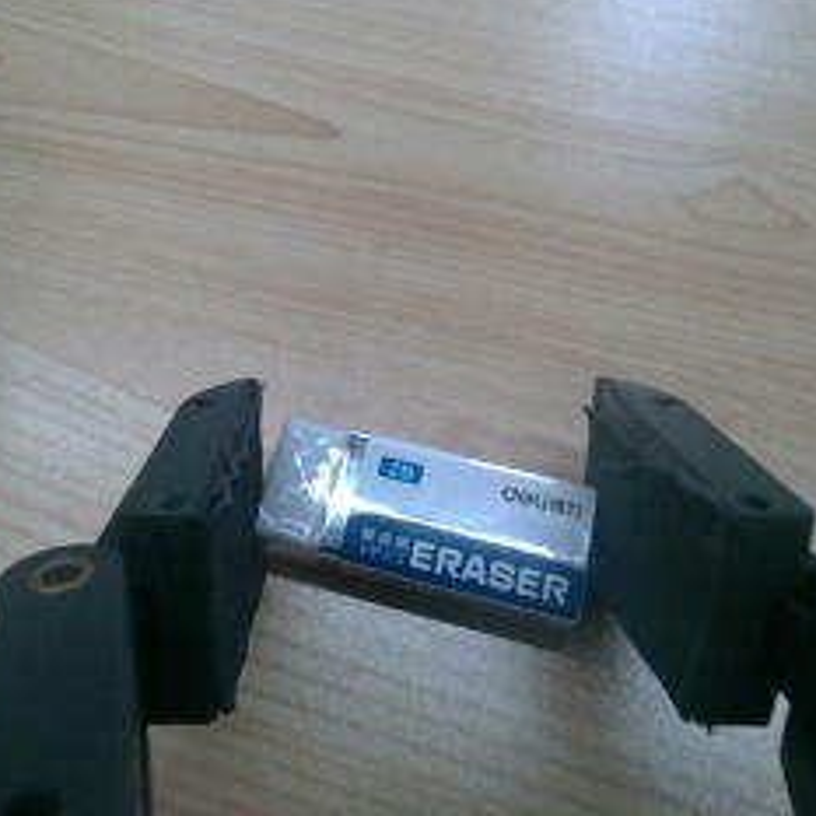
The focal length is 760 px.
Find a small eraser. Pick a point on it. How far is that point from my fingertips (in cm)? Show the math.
Where the fingertips would meet: at (419, 439), depth ≈ 11.2 cm
Small eraser: at (425, 516), depth ≈ 8.5 cm
Forward = object depth − fingertip depth = 8.5 − 11.2 = -2.7 cm
Right of the fingertips ≈ -0.1 cm
Down from the fingertips ≈ 0.7 cm
Distance = √(forward² + right² + down²) = √((-2.7)² + (-0.1)² + 0.7²) = 2.8 cm
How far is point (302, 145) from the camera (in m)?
0.141
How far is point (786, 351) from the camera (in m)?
0.120
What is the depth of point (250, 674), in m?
0.101
